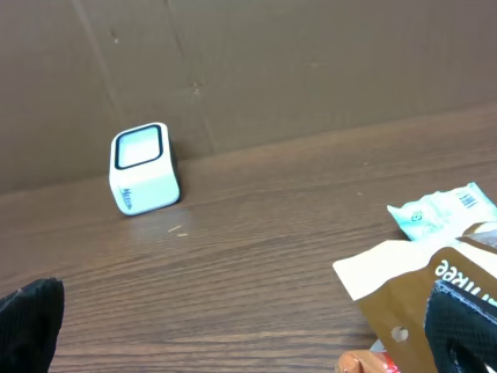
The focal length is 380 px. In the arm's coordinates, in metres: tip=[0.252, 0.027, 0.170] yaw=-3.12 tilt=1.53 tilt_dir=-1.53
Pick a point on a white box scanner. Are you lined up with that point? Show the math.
White box scanner: at (144, 180)
Where the gripper would land if it went straight down: below the image
Error right in the image ≈ -0.181 m
Error up in the image ≈ 0.385 m
Image right, in the arm's axes = (cos(yaw), sin(yaw)) = (cos(-3.12), sin(-3.12)) = (-1.000, -0.022)
Image up, in the arm's axes = (-sin(yaw), cos(yaw)) = (0.022, -1.000)
Move = error right × image right + error up × image up = -0.181 × (-1.000, -0.022) + 0.385 × (0.022, -1.000) = (0.189, -0.381) m
New position = tip + move = (0.252, 0.027) + (0.189, -0.381) = (0.441, -0.354) m
Length of the move = √(0.189² + (-0.381)²) = 0.425 m
Lined up (within 0.02 m)? 0.425 ≥ 0.02, so no
